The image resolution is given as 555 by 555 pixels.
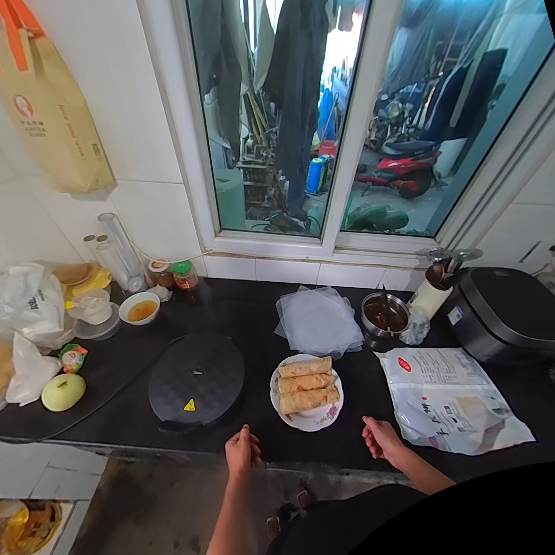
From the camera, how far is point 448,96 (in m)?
1.807

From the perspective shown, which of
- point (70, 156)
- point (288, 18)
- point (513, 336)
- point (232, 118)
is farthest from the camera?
point (232, 118)

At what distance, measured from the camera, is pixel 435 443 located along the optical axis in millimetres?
615

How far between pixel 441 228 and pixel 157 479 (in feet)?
6.015

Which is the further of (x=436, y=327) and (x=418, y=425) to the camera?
(x=436, y=327)

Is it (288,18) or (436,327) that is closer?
(436,327)

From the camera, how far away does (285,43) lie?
3.480ft

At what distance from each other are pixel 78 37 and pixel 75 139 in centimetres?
20.9

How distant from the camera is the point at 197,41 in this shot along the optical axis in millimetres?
1071

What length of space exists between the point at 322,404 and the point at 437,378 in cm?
35.0

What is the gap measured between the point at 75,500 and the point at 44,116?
1511mm

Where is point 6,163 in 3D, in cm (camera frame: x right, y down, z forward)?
(-79.7, -33.5, 70.2)

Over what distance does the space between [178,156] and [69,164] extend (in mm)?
254

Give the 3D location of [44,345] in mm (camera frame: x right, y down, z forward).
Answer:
(-722, 211, 738)

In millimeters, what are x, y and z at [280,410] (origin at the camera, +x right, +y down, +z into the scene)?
(8, 351, 630)

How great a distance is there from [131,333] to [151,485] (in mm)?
839

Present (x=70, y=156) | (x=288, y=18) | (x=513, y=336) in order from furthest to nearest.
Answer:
(x=288, y=18) > (x=513, y=336) > (x=70, y=156)

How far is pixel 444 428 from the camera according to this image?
0.606 metres

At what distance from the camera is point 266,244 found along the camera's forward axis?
89.0cm

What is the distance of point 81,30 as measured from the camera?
0.512 m

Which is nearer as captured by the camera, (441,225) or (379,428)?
(379,428)

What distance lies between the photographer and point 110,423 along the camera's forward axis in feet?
3.598

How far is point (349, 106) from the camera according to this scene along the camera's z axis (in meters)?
0.598
